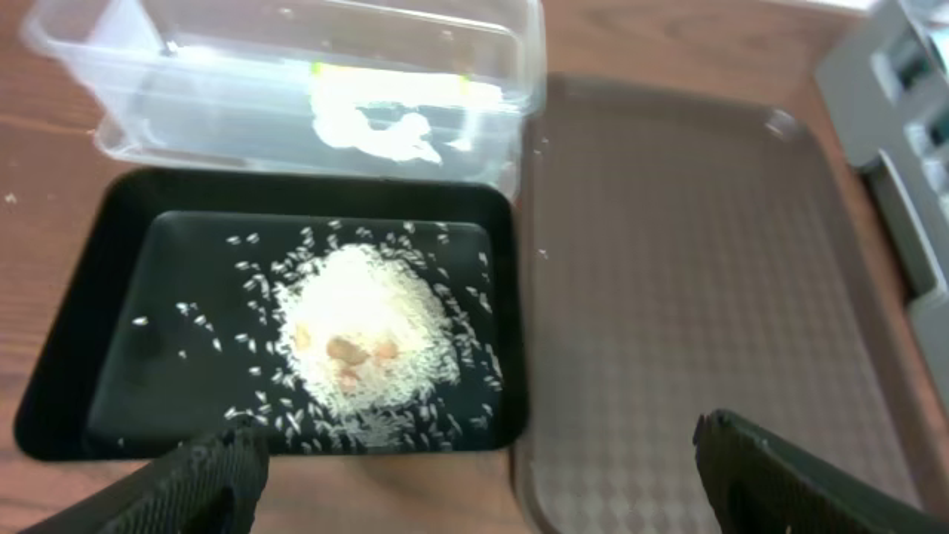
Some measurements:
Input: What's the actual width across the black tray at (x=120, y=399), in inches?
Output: I'd estimate 7.3 in.
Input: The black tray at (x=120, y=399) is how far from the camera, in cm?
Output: It's about 28.8 cm away.
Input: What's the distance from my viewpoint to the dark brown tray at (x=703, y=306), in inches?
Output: I'd say 14.8 in.
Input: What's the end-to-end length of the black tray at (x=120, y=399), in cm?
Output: About 27.0 cm, I think.
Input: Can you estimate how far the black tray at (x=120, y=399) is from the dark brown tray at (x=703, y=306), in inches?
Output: Best guess: 16.0 in.
